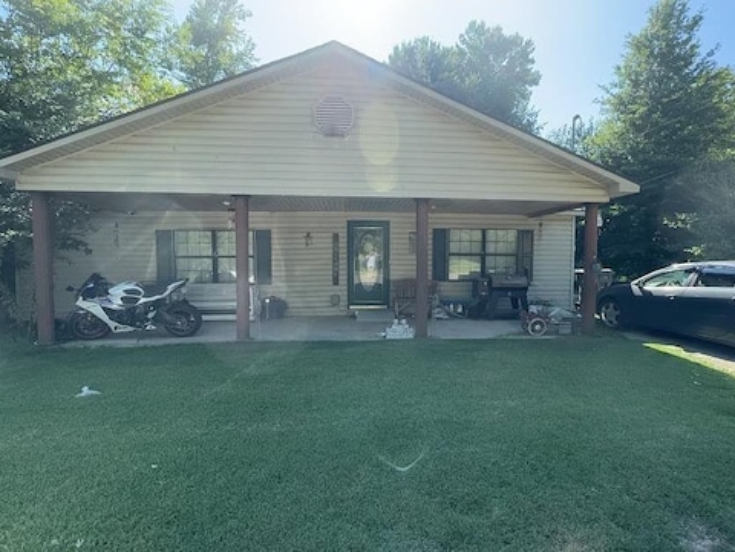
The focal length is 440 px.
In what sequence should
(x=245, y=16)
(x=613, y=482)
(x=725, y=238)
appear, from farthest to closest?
1. (x=245, y=16)
2. (x=725, y=238)
3. (x=613, y=482)

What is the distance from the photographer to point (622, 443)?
11.3 ft

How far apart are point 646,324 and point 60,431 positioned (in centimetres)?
868

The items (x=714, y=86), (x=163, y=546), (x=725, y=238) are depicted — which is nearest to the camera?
(x=163, y=546)

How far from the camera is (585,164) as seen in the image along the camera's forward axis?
712 centimetres

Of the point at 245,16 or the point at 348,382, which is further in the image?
the point at 245,16

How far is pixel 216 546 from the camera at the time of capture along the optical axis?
90.8 inches

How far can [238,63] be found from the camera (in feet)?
79.1

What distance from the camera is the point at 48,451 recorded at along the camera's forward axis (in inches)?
137

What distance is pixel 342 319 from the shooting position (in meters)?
9.79

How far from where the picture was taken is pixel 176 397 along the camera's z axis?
4670 mm

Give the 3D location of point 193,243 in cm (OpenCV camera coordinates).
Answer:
(-390, -74, 1003)

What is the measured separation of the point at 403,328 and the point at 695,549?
5.59 metres

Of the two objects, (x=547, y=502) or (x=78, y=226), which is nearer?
(x=547, y=502)

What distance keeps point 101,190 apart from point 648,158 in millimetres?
17908

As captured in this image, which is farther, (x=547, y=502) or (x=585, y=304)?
(x=585, y=304)

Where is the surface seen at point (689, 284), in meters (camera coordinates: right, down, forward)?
(5.34, 0.14, 6.96)

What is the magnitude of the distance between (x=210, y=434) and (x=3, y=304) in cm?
670

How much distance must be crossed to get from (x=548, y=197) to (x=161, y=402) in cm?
655

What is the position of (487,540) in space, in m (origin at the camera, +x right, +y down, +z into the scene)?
(0.65, 1.42, 2.32)

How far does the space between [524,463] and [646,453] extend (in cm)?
104

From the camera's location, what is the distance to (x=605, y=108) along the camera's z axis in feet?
63.0

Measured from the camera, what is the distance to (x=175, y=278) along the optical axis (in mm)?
9974
